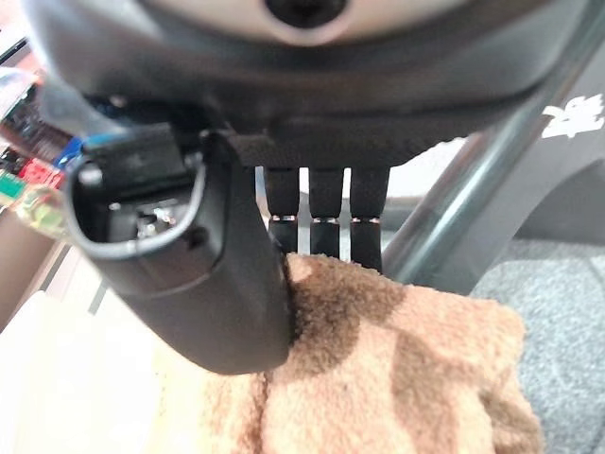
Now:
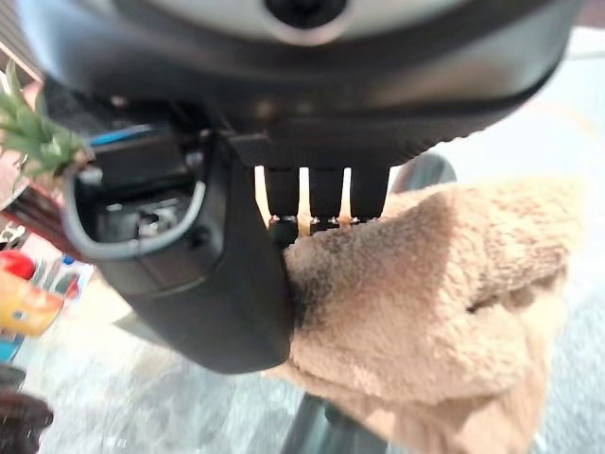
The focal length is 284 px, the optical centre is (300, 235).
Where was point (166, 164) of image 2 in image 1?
on the gripper
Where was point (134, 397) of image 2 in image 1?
hidden
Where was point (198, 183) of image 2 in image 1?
moved
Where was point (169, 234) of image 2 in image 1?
moved
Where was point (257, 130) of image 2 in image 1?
on the gripper
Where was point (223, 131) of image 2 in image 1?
on the gripper
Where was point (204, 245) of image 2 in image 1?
on the gripper
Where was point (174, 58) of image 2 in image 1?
on the gripper
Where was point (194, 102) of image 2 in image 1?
on the gripper
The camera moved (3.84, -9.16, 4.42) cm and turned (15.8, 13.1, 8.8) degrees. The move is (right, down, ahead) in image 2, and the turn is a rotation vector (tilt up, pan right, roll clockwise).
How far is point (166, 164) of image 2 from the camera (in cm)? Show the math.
Match in image 1: it moves with the camera, so can't triangulate
Depth by eye ≈ 5.5 cm
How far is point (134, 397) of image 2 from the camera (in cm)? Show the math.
Match in image 1: hidden, so can't triangulate
Depth by eye ≈ 31.0 cm
